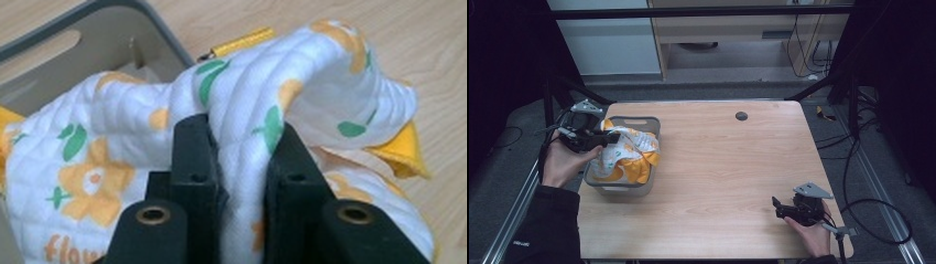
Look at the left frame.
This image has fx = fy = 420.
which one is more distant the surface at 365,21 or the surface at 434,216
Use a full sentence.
Comparing the surface at 365,21 with the surface at 434,216, the object at greater depth is the surface at 365,21.

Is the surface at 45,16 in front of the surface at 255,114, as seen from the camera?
No

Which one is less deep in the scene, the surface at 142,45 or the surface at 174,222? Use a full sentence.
Looking at the surface at 142,45 and the surface at 174,222, what sits nearer the lens is the surface at 174,222.

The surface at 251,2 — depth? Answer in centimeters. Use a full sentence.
The estimated depth of the surface at 251,2 from the camera is 42.9 centimeters.

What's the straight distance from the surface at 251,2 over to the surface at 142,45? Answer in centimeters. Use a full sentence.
distance from the surface at 251,2 to the surface at 142,45 is roughly 13.2 centimeters

